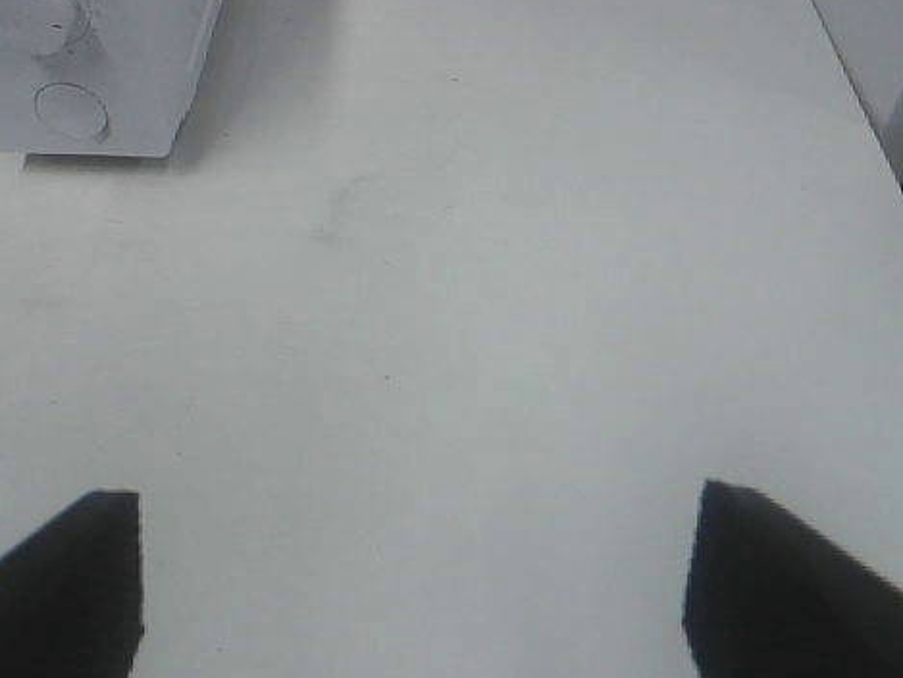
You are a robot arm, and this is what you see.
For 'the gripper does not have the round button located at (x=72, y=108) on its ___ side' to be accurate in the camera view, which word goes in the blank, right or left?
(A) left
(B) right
B
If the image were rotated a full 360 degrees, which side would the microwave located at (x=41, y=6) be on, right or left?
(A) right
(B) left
B
